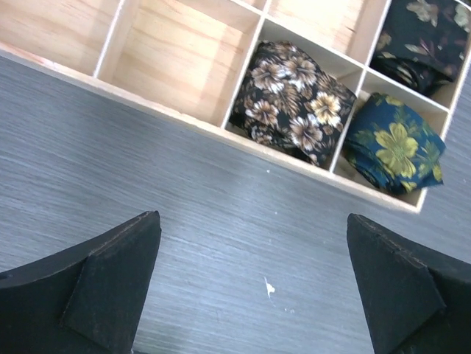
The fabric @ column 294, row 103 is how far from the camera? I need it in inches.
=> 10.2 in
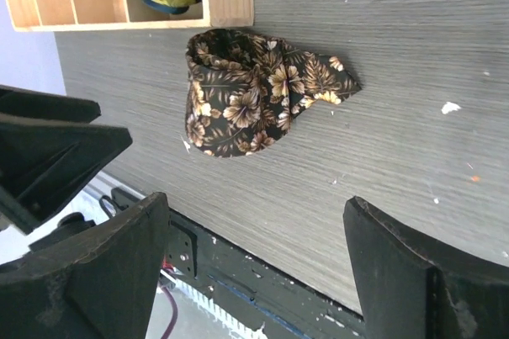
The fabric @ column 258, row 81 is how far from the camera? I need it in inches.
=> 10.2 in
